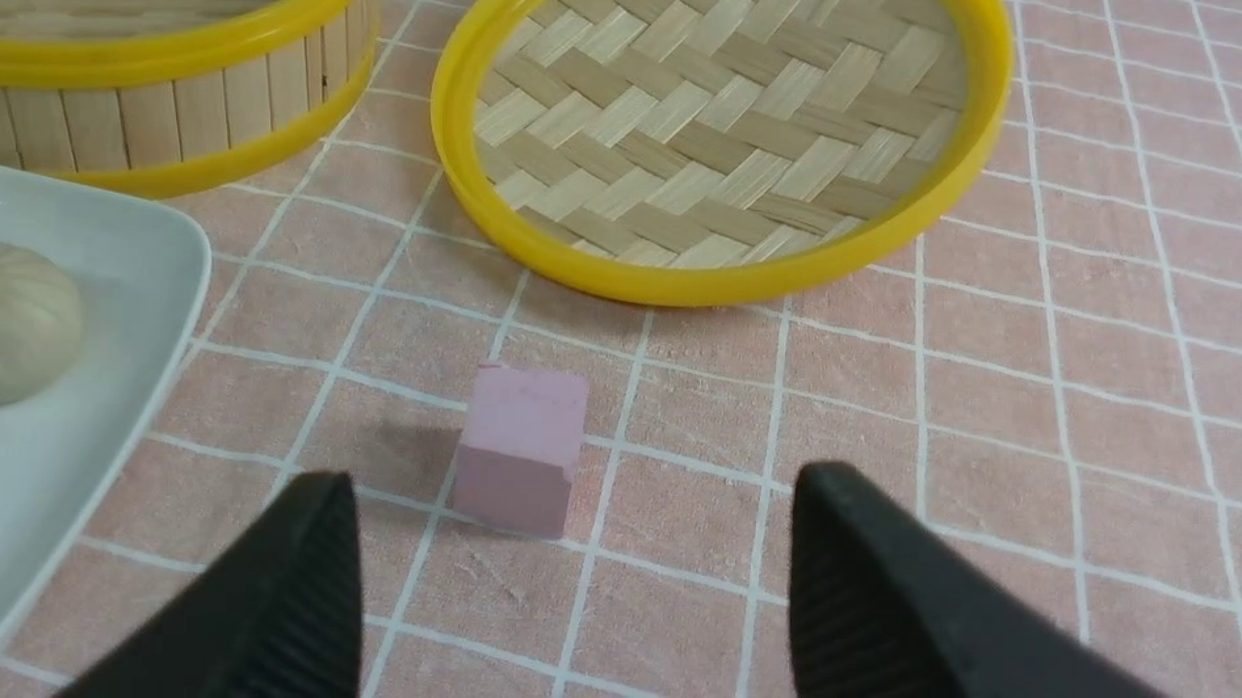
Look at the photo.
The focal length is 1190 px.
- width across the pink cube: 0.034 metres
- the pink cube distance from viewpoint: 0.345 metres
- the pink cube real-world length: 0.048 metres
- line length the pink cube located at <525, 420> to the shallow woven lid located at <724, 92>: 0.204 metres
